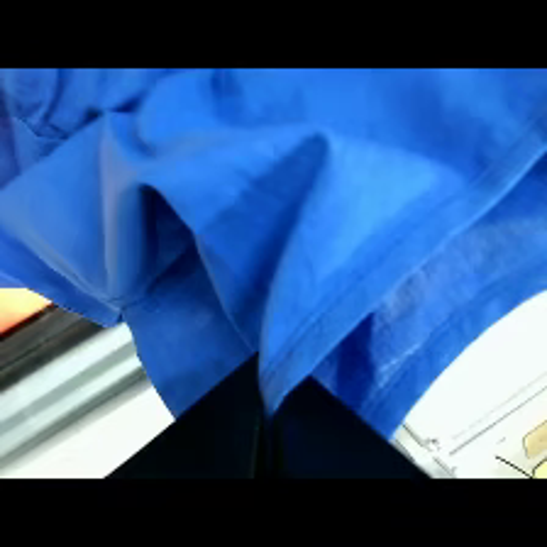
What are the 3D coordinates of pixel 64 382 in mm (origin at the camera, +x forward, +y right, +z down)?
(325, -106, 56)

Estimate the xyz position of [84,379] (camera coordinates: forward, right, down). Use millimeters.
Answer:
(328, -96, 55)

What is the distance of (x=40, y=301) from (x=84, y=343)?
3.4 centimetres

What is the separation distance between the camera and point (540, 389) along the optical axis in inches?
18.79

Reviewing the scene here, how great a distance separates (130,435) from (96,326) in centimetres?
7.6

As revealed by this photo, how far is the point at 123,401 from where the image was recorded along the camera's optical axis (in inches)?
13.35

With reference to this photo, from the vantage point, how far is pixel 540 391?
0.48 meters

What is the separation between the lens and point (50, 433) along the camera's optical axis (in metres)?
0.33

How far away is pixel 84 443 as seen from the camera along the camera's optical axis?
1.116 ft

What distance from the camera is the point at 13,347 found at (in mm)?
308

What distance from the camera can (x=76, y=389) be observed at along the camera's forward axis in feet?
1.08

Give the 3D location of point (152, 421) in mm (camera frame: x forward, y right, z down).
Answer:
(351, -61, 83)

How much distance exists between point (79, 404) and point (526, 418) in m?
0.36

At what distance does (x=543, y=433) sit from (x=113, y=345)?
0.39 metres

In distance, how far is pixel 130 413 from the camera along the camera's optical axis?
0.34 m

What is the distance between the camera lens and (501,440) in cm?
49.1

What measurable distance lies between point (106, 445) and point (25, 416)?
0.164ft
